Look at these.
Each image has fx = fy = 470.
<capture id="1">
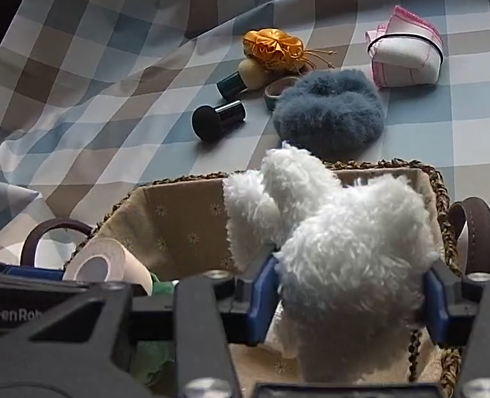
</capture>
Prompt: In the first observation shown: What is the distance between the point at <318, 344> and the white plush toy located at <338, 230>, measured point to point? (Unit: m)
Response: 0.031

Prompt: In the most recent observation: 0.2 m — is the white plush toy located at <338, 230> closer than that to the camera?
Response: yes

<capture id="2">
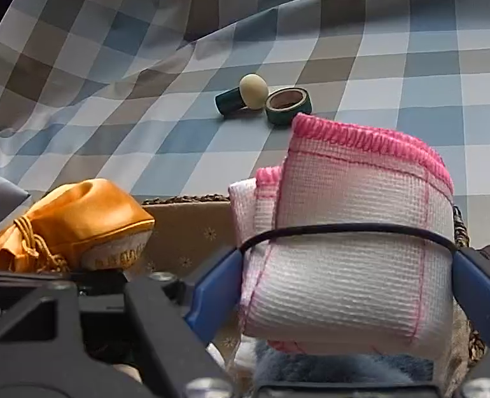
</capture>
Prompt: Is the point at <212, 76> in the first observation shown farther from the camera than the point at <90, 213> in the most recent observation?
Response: yes

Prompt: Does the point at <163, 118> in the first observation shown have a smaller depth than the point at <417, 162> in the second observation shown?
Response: no

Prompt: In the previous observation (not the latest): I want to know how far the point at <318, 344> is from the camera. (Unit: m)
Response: 0.120

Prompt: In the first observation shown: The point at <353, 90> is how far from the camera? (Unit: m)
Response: 0.423

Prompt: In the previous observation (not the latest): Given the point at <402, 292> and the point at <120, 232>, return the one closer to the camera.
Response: point at <402, 292>

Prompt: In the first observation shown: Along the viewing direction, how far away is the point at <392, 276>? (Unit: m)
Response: 0.111

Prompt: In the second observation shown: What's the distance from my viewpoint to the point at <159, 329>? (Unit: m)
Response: 0.080

